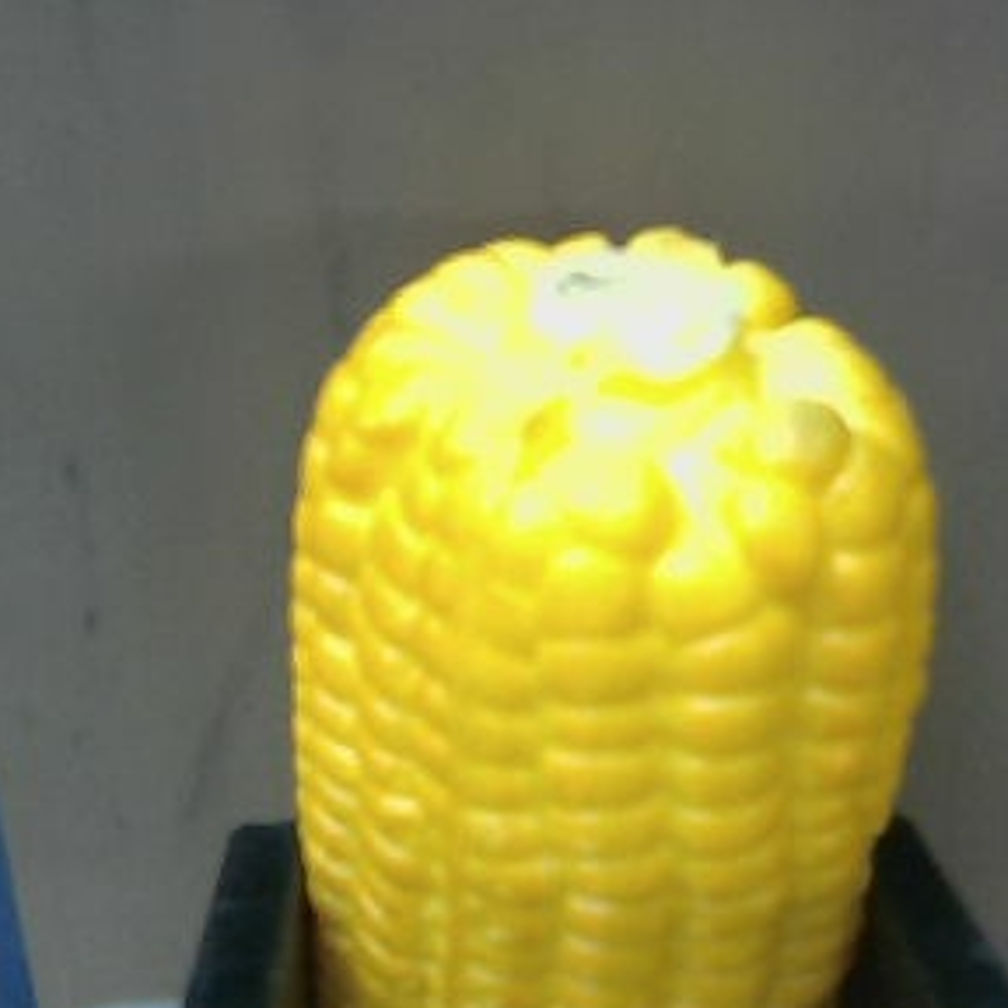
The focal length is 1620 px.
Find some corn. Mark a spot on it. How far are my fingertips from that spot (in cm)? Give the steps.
Where the fingertips would meet: pixel (565, 912), depth ≈ 16.0 cm
Corn: pixel (614, 572), depth ≈ 10.7 cm
Ahead = object depth − fingertip depth = 10.7 − 16.0 = -5.3 cm
Right of the fingertips ≈ -0.1 cm
Down from the fingertips ≈ -4.2 cm
Distance = √(ahead² + right² + down²) = √((-5.3)² + (-0.1)² + (-4.2)²) = 6.8 cm
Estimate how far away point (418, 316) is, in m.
0.121
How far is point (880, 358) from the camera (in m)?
0.150
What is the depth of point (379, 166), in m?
0.147
